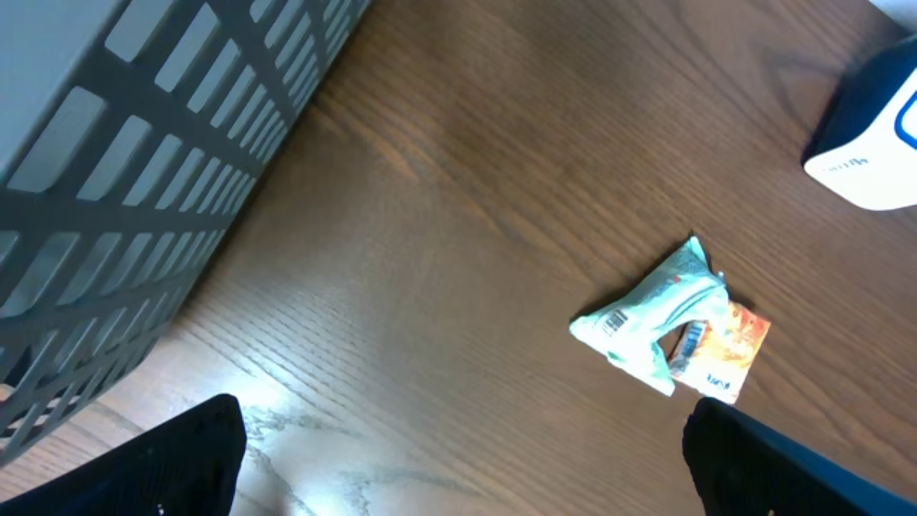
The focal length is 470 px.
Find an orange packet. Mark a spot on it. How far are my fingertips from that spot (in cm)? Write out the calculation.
Where the fingertips would meet: at (457, 423), depth ≈ 9.5 cm
Orange packet: at (714, 353), depth ≈ 35.7 cm
Ahead = object depth − fingertip depth = 35.7 − 9.5 = 26.2 cm
Right of the fingertips ≈ 19.5 cm
Down from the fingertips ≈ 3.9 cm
Straight-line distance = √(ahead² + right² + down²) = √(26.2² + 19.5² + 3.9²) = 32.9 cm
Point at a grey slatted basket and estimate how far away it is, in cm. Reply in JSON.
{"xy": [129, 177], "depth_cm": 14.3}
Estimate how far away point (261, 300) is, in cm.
33.3
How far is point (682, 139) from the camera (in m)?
0.38
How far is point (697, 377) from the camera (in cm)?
35.8
